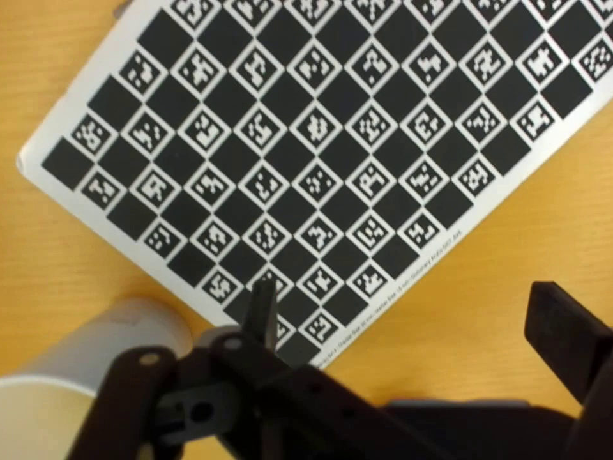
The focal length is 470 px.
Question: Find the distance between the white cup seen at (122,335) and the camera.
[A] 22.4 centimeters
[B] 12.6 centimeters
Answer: [A]

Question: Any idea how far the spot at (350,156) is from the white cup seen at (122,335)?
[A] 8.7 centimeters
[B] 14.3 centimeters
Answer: [B]

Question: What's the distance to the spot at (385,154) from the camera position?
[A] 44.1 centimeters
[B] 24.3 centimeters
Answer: [B]

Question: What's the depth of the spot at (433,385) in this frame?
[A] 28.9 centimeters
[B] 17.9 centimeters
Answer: [A]

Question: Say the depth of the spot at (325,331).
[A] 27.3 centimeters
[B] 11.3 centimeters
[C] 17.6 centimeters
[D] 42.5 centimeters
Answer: [A]

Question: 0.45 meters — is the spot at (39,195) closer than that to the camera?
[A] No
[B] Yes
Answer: [B]

